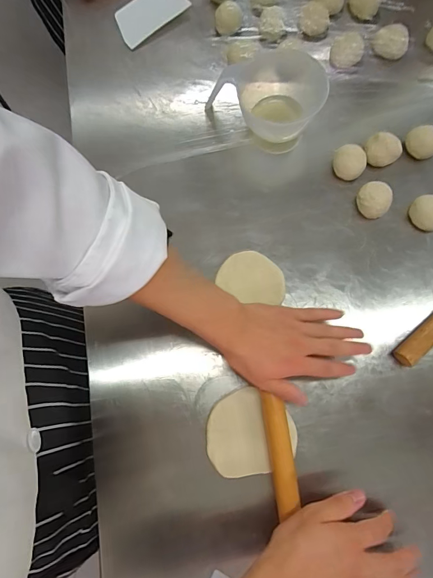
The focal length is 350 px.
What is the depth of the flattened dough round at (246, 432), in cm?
43.6
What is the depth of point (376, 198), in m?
0.478
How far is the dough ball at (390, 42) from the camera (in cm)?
55.4
